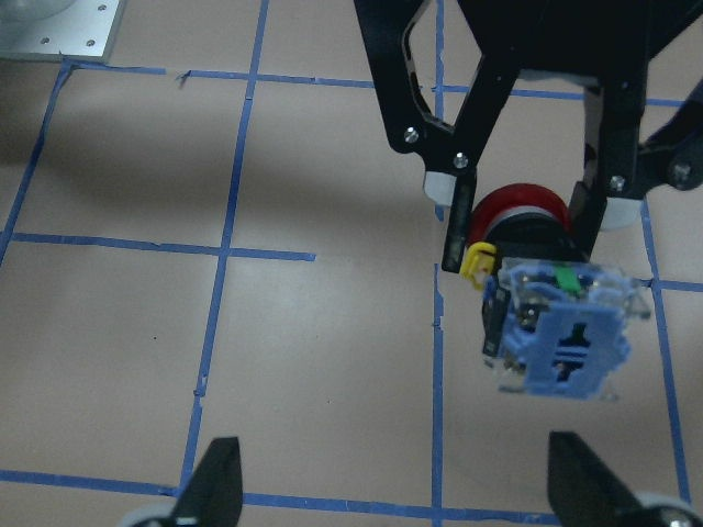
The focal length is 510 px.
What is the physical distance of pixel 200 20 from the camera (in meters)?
0.683

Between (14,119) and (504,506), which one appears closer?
(504,506)

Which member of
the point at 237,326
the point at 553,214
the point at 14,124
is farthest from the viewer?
the point at 14,124

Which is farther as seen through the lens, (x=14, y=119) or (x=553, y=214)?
(x=14, y=119)

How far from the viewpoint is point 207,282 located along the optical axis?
21.79 inches

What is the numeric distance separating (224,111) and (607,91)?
544mm

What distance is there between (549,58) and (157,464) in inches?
19.10

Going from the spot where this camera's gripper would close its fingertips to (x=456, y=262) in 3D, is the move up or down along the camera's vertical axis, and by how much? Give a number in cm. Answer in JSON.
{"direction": "up", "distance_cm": 5.8}

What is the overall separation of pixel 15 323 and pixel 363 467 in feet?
1.281

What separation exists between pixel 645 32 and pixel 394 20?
7.6 cm

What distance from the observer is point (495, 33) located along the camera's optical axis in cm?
16.3

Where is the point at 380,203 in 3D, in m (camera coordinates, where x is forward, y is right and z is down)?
(0.589, 0.031, -0.069)

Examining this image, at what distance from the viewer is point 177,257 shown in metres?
0.563

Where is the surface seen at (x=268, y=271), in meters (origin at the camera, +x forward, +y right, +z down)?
(0.559, -0.093, 0.009)

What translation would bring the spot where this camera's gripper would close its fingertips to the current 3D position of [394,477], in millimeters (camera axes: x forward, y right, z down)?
(327, 27, 146)

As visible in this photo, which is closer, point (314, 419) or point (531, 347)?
point (531, 347)

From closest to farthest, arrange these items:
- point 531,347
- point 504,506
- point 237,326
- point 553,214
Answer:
point 531,347 → point 553,214 → point 504,506 → point 237,326

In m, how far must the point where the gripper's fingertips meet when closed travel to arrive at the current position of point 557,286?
0.071

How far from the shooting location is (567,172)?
605mm

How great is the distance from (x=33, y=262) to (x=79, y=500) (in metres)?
0.256

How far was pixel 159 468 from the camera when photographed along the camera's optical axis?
0.488 m

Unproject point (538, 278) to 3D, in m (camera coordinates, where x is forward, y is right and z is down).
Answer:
(0.141, 0.051, 0.004)

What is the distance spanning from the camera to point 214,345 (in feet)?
1.738

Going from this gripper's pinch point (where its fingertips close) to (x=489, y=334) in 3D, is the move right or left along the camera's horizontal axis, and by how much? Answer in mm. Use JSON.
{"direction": "right", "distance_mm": 29}

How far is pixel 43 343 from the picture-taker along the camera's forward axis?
52.9cm

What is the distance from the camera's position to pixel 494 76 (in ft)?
0.559

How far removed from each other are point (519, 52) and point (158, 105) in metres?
0.570
